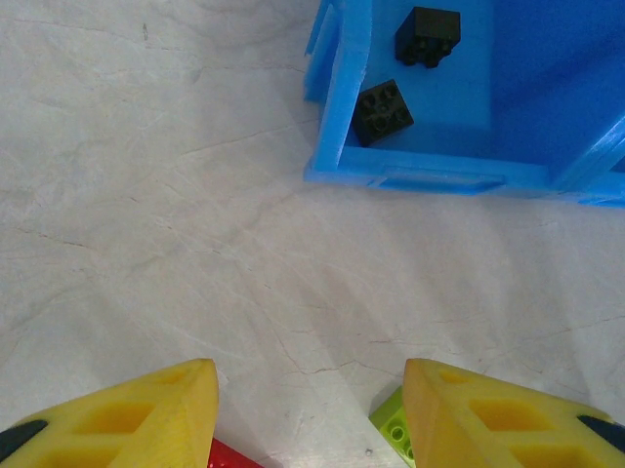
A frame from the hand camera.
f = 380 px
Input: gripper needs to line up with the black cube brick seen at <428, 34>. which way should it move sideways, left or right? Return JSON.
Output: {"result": "right"}
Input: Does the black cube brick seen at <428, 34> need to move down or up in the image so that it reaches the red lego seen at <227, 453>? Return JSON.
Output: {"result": "down"}
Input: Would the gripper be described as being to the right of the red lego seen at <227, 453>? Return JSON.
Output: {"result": true}
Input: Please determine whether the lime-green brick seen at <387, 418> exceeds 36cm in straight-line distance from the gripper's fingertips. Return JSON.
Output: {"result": false}
